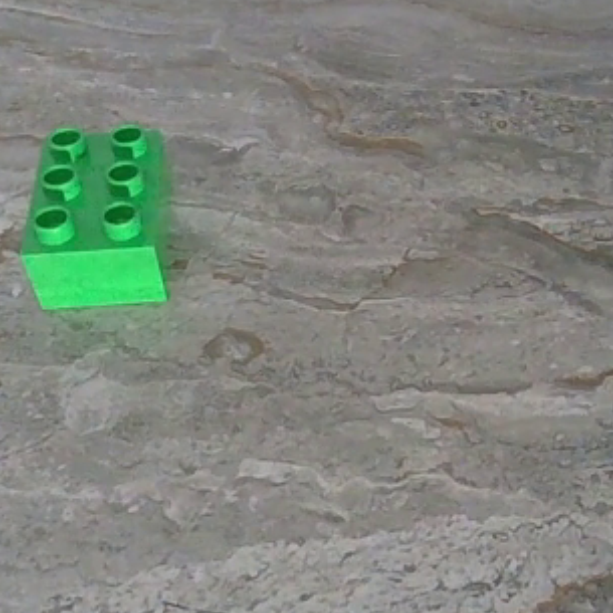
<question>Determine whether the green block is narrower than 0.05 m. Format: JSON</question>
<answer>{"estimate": true}</answer>
